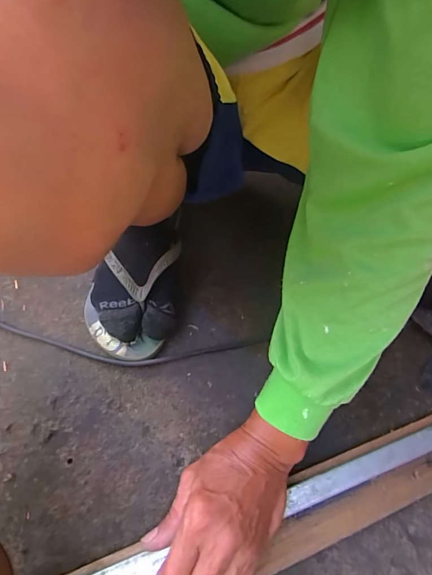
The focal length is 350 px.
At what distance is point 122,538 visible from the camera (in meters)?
0.324

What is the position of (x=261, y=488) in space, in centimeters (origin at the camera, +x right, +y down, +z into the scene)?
(4.0, 16.3, 27.7)

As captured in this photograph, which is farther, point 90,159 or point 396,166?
point 396,166

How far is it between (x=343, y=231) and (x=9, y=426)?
384mm

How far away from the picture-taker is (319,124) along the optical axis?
24.4 cm

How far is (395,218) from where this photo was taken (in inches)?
8.18

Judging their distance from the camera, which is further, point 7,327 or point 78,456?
point 7,327

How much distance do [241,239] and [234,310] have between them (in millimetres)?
98

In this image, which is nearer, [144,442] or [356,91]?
[356,91]

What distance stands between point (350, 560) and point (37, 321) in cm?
42.3

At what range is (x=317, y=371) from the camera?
254 mm

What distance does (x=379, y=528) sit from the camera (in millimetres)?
314

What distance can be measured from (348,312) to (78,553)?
12.40 inches

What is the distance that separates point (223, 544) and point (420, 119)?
0.303 meters

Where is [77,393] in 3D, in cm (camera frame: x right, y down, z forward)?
(-14.9, 11.8, 40.2)

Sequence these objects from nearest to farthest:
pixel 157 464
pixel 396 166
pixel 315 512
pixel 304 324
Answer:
pixel 396 166
pixel 304 324
pixel 315 512
pixel 157 464

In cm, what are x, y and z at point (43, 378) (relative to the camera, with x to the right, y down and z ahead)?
(-18.9, 10.4, 41.4)

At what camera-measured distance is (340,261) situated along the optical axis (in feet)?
0.779

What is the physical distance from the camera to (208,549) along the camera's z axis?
247 mm

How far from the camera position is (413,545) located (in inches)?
11.94

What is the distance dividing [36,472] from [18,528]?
0.045 m

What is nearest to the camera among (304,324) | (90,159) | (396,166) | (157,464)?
(90,159)

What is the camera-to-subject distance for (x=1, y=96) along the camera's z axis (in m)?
0.082
